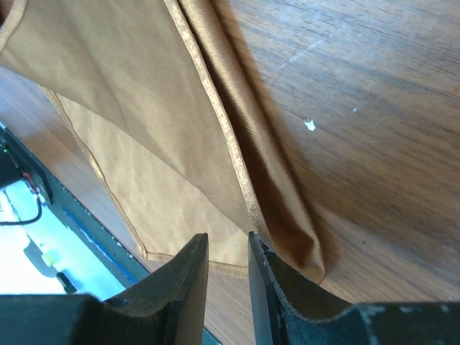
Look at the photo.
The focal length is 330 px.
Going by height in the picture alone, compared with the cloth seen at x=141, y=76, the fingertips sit lower.
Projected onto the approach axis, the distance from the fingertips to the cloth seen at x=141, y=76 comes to 10.4 centimeters.
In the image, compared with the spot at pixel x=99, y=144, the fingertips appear lower.
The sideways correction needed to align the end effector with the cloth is 5.2 centimeters to the left.
